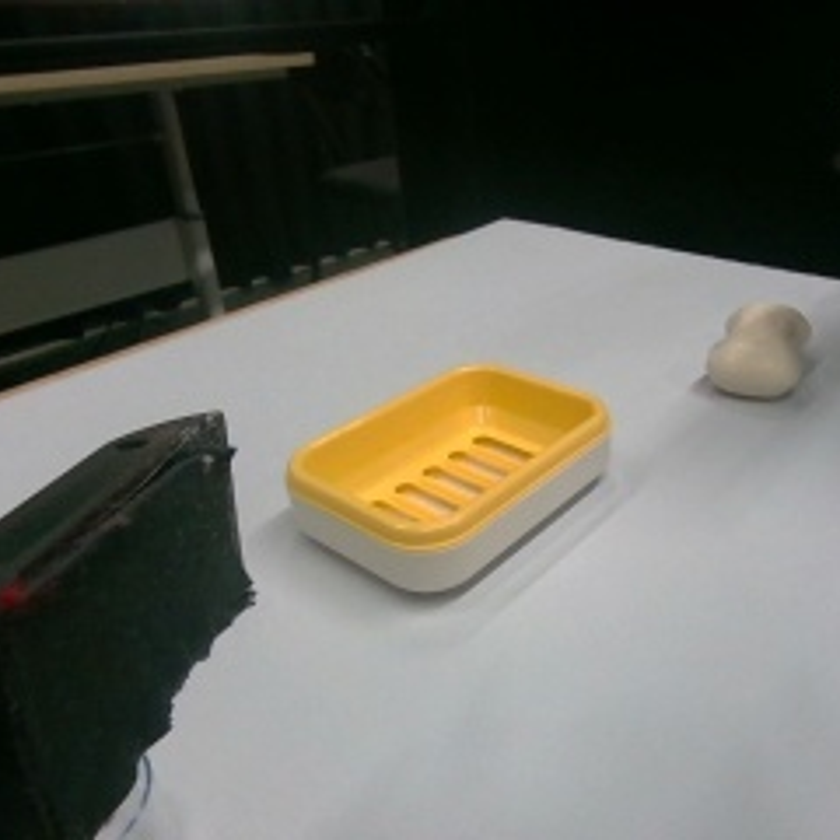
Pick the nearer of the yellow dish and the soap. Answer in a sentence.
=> Between the yellow dish and the soap, the one that comes first in depth is the yellow dish.
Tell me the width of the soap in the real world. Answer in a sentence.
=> A gripper closing on the soap needs an opening of about 5.1 cm.
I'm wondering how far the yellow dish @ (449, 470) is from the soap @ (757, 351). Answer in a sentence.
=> distance from the soap to the yellow dish is roughly 18.4 cm
